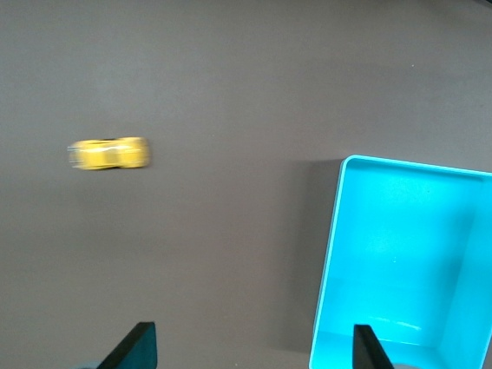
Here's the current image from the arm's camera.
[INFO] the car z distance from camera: 0.522 m
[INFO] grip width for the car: 0.045 m
